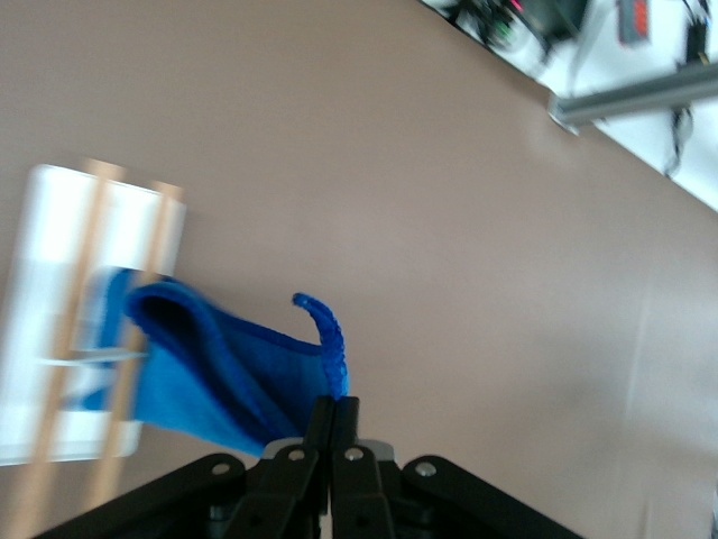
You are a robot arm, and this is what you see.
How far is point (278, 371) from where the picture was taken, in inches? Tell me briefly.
From the viewpoint of this photo, point (278, 371) is 7.3 in away.
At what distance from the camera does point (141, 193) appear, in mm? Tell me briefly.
The z-distance from the camera to point (141, 193) is 384 mm.
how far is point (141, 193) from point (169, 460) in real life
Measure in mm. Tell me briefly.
The actual distance between point (169, 460) and point (141, 193) is close to 258 mm.
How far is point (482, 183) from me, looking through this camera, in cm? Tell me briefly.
The range from the camera to point (482, 183) is 64.4 cm.
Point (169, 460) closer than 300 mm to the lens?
Nope
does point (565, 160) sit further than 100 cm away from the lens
Nope
